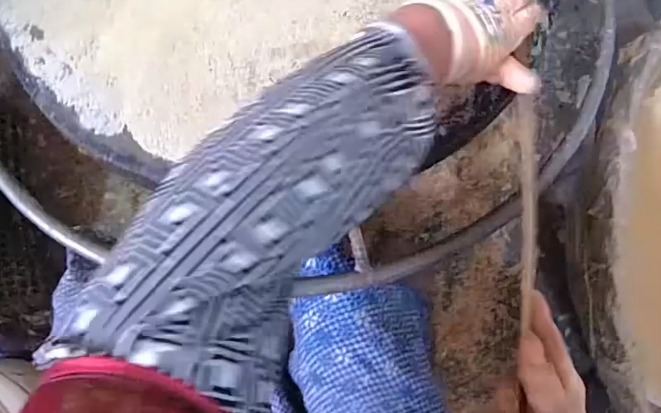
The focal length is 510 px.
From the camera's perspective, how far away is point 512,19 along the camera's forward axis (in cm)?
38.3

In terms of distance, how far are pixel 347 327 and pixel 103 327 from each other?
0.331m

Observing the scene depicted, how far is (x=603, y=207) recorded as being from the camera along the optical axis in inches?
21.42

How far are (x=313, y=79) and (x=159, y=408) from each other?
18.6cm

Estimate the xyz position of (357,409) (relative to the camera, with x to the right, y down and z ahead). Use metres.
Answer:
(0.025, 0.191, 0.451)

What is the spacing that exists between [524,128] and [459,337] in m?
0.437

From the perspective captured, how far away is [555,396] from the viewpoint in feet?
1.079

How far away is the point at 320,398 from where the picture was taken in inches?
18.68

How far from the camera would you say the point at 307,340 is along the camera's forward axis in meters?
0.497

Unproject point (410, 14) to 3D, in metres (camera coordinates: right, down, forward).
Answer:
(0.055, -0.131, 0.330)

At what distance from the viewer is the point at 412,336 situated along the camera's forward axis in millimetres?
503

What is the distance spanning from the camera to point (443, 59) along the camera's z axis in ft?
1.075

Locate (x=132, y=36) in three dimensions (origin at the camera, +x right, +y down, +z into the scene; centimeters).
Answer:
(-18.4, -15.5, 42.7)

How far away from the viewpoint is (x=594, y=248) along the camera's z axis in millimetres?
564

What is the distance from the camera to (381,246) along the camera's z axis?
956 mm
